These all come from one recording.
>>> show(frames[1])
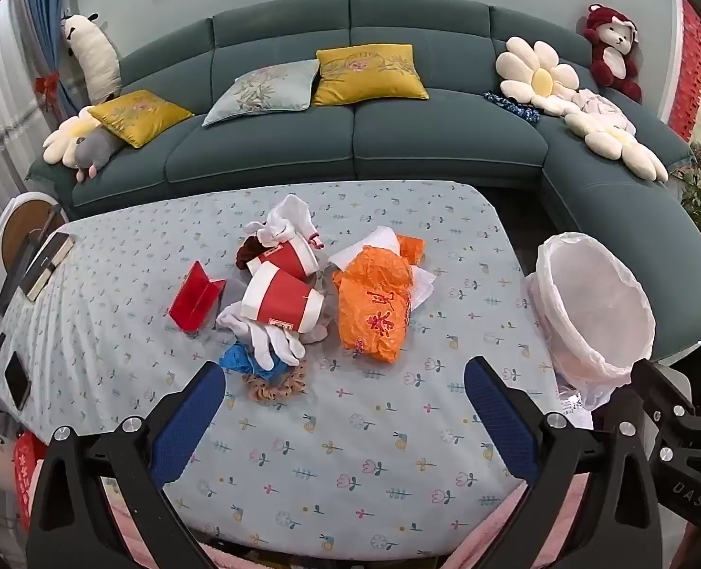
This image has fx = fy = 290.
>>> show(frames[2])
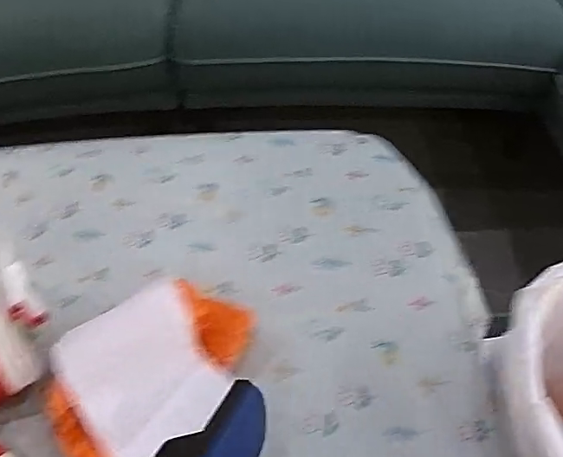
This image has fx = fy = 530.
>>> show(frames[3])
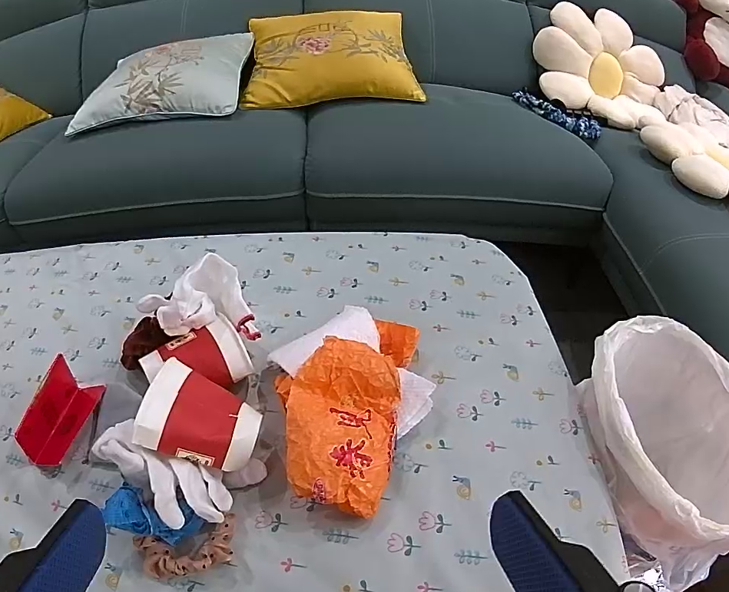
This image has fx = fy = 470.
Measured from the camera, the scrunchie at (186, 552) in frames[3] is eleven inches away.
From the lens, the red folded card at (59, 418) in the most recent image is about fourteen inches away.
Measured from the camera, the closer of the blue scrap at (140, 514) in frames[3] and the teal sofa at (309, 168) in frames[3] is the blue scrap.
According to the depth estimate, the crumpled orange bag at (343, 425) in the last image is thirteen inches from the camera.
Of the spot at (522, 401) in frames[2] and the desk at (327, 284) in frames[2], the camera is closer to the spot at (522, 401) in frames[2].
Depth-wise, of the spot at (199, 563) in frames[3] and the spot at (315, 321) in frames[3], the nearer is the spot at (199, 563) in frames[3].
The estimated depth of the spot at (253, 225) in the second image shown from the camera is seventeen inches.
